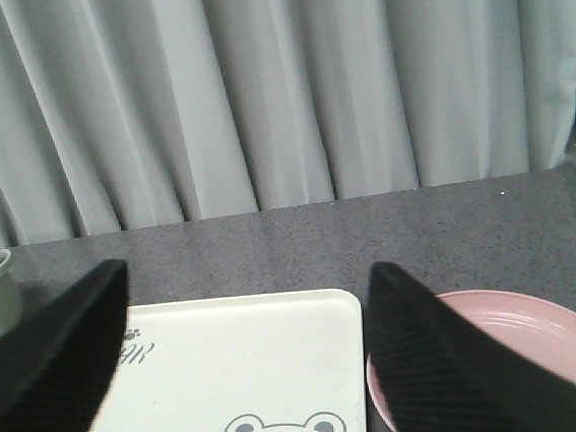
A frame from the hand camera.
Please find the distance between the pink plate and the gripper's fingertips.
43.2 cm
